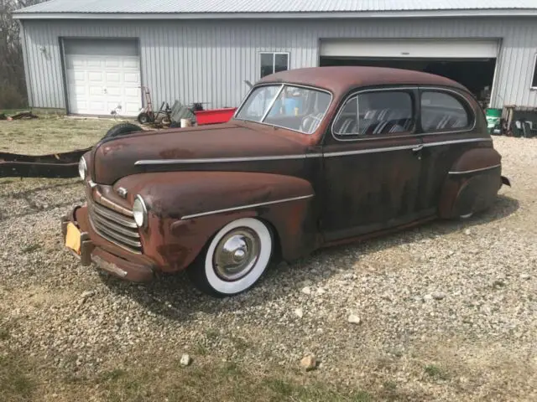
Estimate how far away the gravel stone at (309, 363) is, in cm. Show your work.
Endpoints: (300, 362), (317, 362)
Real size ≈ 11.0 cm
Apparent size = 317 - 300 = 17 px
Focal length ≈ 460 px
Distance from the camera = focal length · real size / apparent size = 460 · 11.0 / 17 = 297.6 cm
